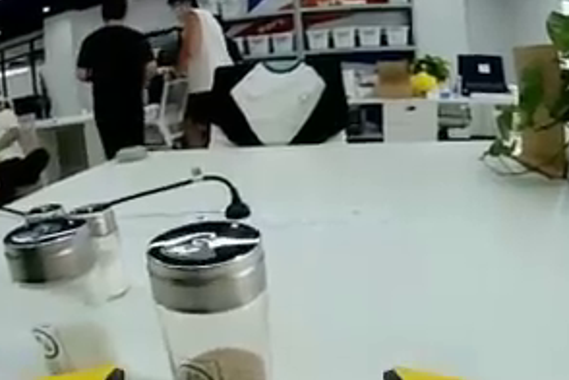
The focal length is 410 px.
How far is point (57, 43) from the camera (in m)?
5.175
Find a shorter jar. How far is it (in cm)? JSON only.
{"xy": [208, 266], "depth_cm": 16.1}
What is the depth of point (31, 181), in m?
2.260
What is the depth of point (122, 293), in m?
0.381
